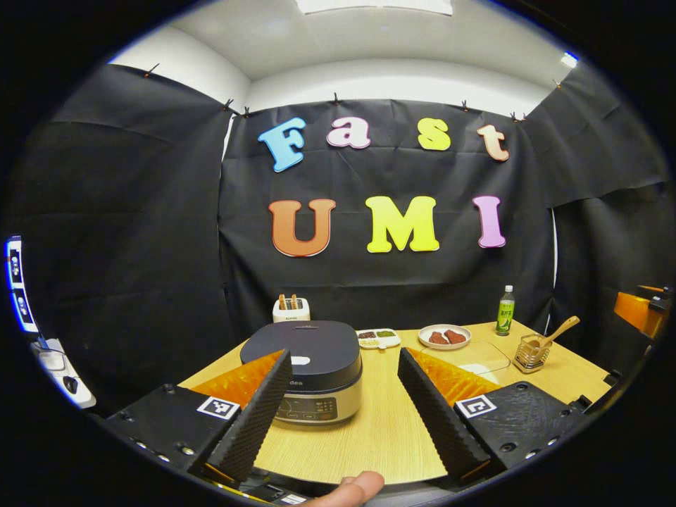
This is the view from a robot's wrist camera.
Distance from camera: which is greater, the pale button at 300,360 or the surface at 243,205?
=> The surface at 243,205 lies farther out.
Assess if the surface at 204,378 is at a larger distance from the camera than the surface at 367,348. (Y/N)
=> N
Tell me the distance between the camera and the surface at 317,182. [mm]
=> Roughly 1041 mm.
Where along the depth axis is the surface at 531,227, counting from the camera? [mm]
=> Its depth is about 866 mm.
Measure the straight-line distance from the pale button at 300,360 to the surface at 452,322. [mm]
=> I get 936 mm.
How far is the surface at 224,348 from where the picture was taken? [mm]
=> 942 mm.
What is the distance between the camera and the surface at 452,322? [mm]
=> I'd estimate 963 mm.
